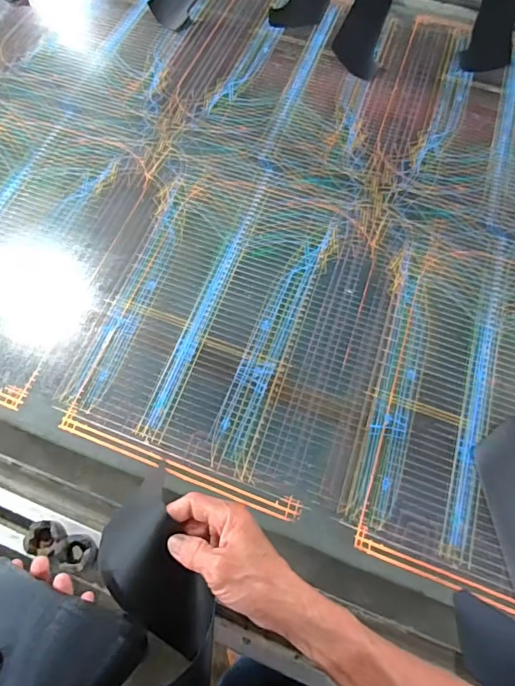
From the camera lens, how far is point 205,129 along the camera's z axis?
741mm

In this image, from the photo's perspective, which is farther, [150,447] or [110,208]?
[110,208]

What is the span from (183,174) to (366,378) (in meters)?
0.431

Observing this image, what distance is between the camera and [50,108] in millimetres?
730

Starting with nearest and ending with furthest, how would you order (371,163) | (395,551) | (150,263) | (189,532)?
(189,532), (395,551), (150,263), (371,163)

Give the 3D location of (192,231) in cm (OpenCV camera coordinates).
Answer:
(-10.1, -17.2, 66.4)

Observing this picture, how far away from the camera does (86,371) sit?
1.875ft

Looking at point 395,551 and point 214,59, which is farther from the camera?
point 214,59

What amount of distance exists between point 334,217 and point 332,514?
1.419ft

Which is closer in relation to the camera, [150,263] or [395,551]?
[395,551]

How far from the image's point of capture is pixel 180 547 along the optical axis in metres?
0.379

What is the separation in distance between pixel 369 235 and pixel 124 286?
37.8 cm

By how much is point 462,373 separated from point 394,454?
5.95 inches

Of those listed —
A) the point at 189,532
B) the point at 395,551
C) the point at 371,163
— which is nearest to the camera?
the point at 189,532

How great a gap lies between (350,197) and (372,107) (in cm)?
21.2

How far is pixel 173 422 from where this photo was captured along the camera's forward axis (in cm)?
55.8

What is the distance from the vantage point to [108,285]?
0.615 metres

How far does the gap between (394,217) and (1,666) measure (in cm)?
70.9

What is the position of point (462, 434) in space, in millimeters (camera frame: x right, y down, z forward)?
(257, 114, 576)

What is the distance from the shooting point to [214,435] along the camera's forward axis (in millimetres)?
556

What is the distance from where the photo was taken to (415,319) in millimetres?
635

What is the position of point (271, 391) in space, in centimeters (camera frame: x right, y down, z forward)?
(1.7, 6.3, 58.2)

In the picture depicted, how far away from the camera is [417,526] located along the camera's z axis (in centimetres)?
53.2
